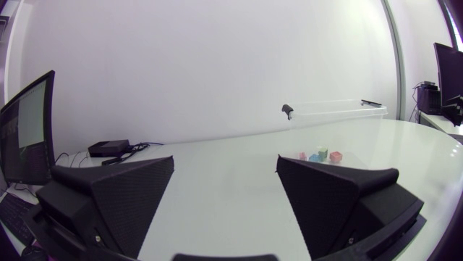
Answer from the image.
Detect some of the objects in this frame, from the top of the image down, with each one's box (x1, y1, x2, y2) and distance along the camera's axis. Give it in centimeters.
- black power adapter box: [88, 140, 129, 157], 66.7 cm
- green cube: [318, 147, 328, 161], 33.8 cm
- red cube: [329, 152, 342, 163], 33.4 cm

